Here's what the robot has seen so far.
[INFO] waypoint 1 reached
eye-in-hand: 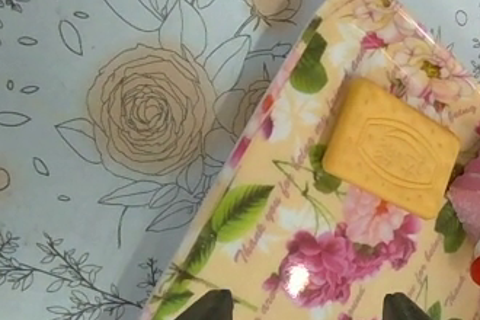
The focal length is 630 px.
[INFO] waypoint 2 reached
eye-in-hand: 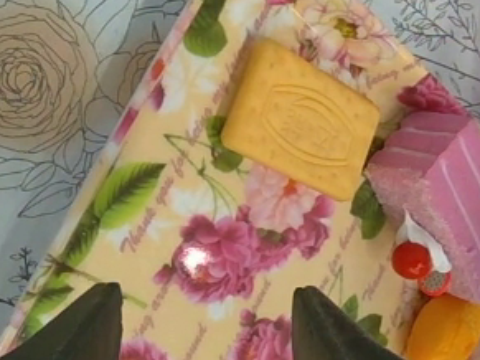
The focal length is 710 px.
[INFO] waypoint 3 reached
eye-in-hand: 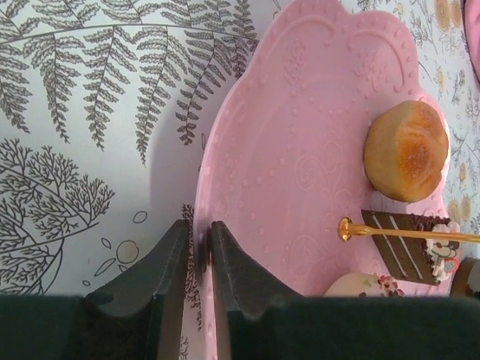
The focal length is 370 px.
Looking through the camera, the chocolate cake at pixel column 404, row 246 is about 22.8cm away.
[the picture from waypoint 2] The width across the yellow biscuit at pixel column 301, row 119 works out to 3.4cm.
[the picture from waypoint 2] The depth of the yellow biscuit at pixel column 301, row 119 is 22.2cm.
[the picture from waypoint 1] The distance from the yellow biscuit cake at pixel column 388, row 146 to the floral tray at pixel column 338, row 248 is 4.2cm.
